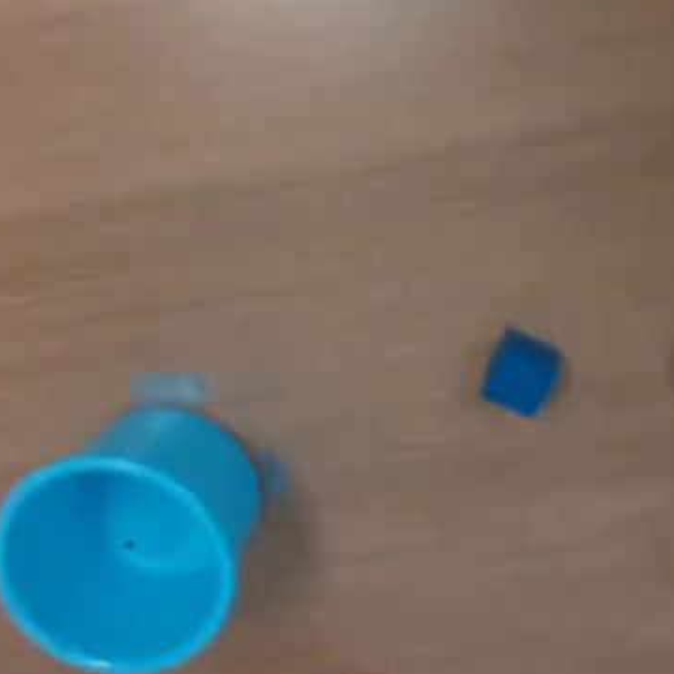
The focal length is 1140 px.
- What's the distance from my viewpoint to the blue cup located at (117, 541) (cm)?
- roughly 54.0cm
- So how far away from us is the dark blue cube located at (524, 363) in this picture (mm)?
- roughly 475mm
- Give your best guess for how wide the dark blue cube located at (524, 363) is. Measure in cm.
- roughly 2.8cm
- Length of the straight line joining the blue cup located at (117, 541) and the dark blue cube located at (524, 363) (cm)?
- roughly 21.7cm
